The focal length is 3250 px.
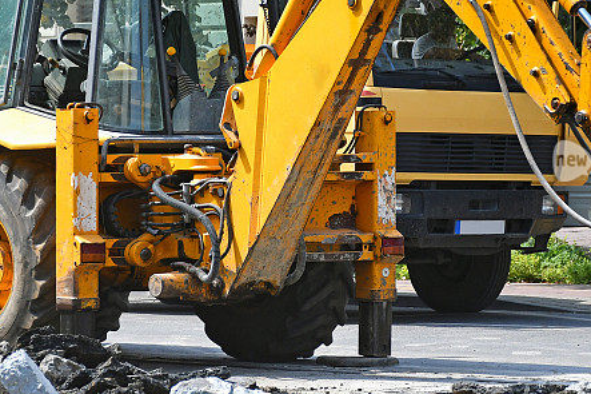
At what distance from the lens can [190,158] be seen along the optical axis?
20.0m

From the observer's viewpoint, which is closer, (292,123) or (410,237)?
(292,123)

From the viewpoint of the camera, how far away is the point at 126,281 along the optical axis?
20.2 metres

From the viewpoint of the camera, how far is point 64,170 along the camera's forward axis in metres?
19.5

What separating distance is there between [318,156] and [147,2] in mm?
2058

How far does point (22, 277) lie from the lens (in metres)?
19.9

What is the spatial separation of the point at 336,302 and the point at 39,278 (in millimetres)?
2326

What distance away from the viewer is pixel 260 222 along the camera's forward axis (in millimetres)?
19192

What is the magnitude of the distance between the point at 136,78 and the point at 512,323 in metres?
9.26

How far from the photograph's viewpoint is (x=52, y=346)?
695 inches

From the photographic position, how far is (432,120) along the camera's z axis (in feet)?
94.2

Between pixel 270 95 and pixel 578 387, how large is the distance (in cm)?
378

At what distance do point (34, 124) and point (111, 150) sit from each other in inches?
33.3

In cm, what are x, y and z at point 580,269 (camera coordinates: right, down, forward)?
(336, 85, 3830)

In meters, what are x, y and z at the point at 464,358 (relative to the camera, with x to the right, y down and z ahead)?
(1.17, 1.11, 22.46)

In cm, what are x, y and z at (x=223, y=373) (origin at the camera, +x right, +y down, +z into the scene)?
(-37, 90, 1661)

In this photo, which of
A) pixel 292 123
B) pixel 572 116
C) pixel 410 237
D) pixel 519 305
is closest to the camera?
pixel 572 116

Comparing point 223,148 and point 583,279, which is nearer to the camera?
point 223,148

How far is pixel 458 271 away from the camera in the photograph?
102 ft

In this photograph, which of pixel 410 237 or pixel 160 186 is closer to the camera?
pixel 160 186

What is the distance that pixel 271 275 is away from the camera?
1965 centimetres

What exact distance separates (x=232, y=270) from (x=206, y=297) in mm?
323

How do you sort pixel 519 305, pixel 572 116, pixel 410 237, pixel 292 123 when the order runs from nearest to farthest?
pixel 572 116, pixel 292 123, pixel 410 237, pixel 519 305
